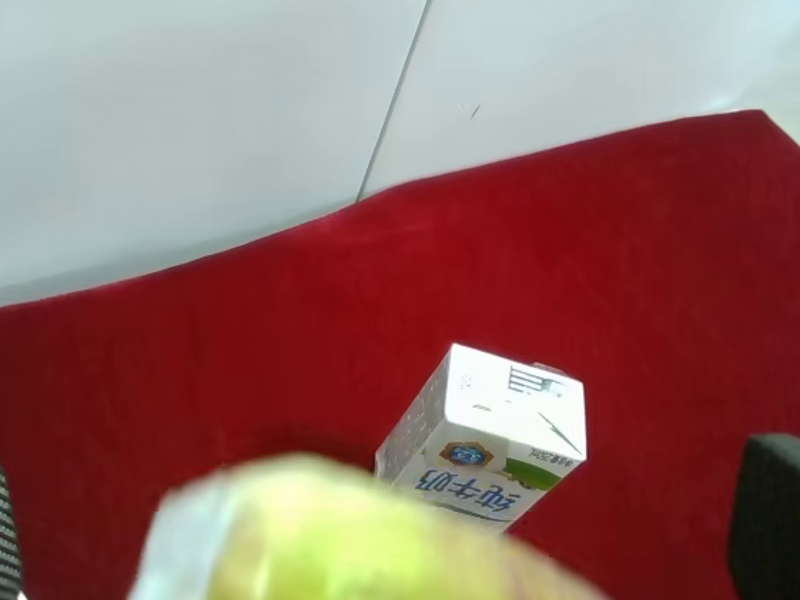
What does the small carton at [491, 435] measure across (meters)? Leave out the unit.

0.079

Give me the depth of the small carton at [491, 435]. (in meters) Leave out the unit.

0.362

